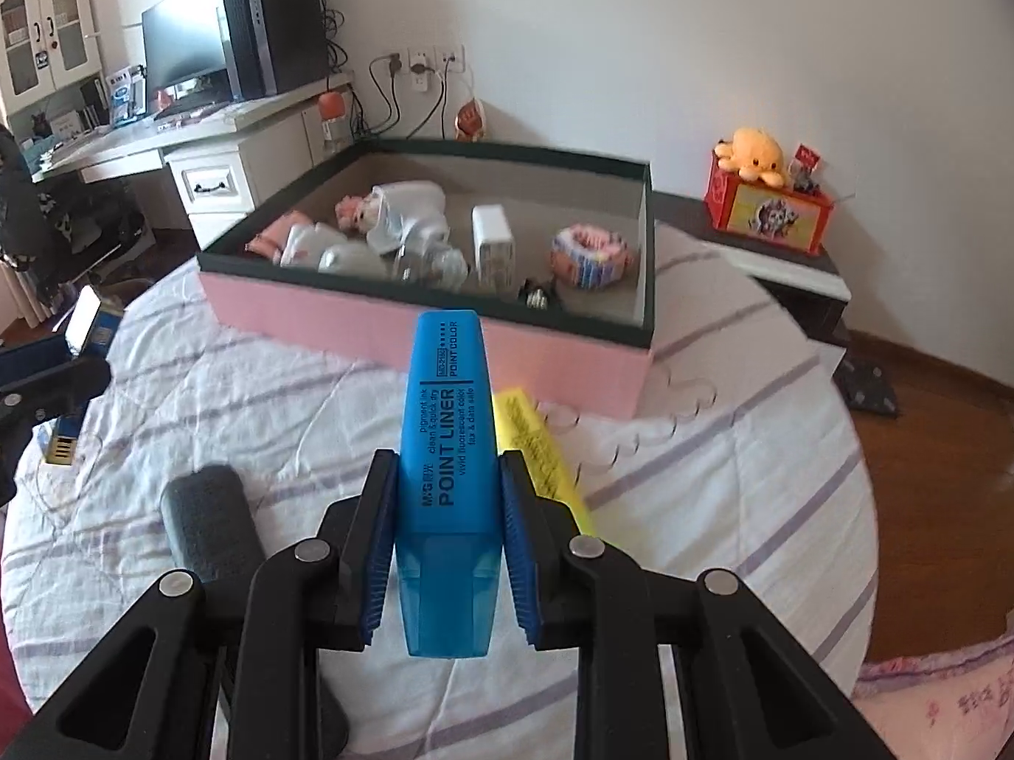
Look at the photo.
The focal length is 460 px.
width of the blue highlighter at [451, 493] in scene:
25 millimetres
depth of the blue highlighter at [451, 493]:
103 millimetres
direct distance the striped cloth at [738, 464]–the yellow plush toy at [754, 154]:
1032 millimetres
